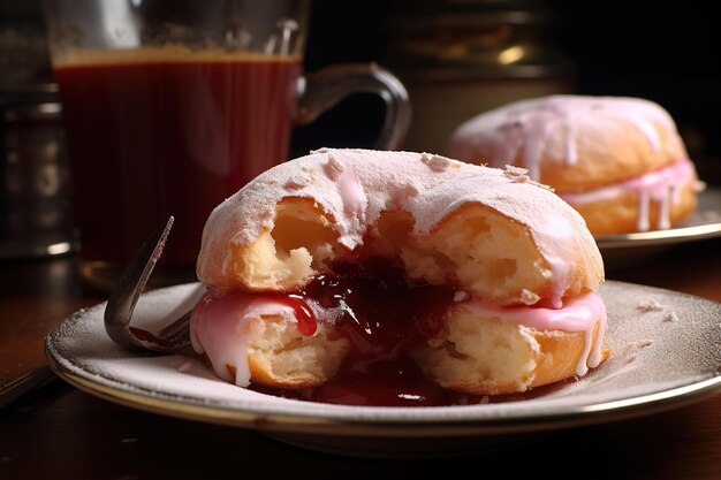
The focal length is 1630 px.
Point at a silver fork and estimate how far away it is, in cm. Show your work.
Pixel: (130, 301)
Endpoints: (145, 350), (148, 238)
Size in pixels = √((148 - 145)² + (350 - 238)²) = 112 px
Real size ≈ 2.6 cm
Distance from the camera = focal length · real size / size in pixels = 1630 · 2.6 / 112 = 37.8 cm
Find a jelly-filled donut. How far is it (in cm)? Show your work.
Pixel: (399, 280)
Endpoints: (198, 276), (599, 283)
Size in pixels = √((599 - 198)² + (283 - 276)²) = 401 px
Real size ≈ 9.2 cm
Distance from the camera = focal length · real size / size in pixels = 1630 · 9.2 / 401 = 37.4 cm
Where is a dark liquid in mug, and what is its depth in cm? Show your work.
Pixel: (168, 144)
Endpoints: (74, 199), (300, 68)
Size in pixels = √((300 - 74)² + (199 - 68)²) = 261 px
Real size ≈ 8.4 cm
Distance from the camera = focal length · real size / size in pixels = 1630 · 8.4 / 261 = 52.5 cm
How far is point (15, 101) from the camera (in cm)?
59.4
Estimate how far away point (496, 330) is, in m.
0.362
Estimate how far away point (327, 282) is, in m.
0.380
